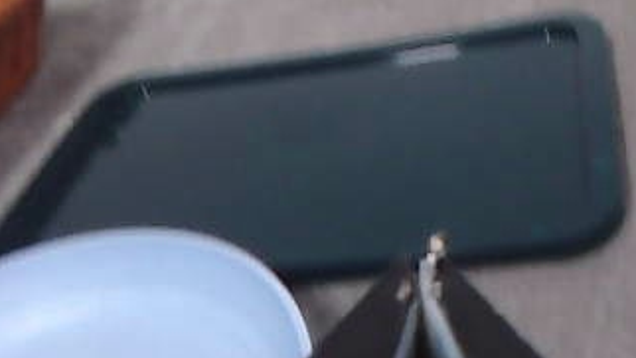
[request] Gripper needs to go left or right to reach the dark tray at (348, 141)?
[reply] left
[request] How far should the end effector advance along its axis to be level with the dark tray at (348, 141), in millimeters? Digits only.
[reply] 257
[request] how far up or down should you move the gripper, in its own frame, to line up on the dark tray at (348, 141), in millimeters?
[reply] 84 down
